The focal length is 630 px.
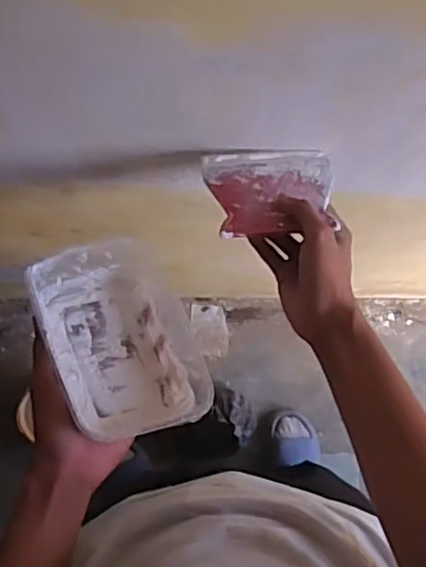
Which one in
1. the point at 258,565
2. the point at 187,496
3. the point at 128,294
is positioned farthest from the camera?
the point at 128,294

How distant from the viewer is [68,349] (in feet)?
1.806

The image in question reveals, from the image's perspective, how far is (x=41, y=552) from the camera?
46.2cm

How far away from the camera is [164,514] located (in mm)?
481

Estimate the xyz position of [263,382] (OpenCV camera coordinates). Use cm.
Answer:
(11.9, 23.2, 146.1)

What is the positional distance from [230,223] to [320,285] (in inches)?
3.93

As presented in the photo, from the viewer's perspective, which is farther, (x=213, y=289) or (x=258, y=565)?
(x=213, y=289)

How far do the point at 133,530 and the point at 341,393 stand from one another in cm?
19.6

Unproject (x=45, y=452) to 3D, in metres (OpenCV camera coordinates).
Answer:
(-0.136, 0.137, 0.509)

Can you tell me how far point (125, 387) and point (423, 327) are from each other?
110.1cm

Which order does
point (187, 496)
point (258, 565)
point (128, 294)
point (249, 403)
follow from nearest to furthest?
point (258, 565)
point (187, 496)
point (128, 294)
point (249, 403)

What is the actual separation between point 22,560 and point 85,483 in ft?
0.243

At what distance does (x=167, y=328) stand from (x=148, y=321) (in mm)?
36

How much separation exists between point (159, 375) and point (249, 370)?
92.1 centimetres

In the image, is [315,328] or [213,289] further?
[213,289]

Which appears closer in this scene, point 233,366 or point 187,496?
point 187,496

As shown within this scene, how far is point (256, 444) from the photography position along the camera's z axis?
56.23 inches

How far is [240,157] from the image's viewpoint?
1.993ft

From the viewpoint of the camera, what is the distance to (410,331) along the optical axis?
1.483m

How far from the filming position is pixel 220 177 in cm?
59.4

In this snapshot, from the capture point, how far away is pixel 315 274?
526 mm

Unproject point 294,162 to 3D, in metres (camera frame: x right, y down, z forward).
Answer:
(0.078, -0.116, 0.608)

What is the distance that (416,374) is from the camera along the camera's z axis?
1.448 m
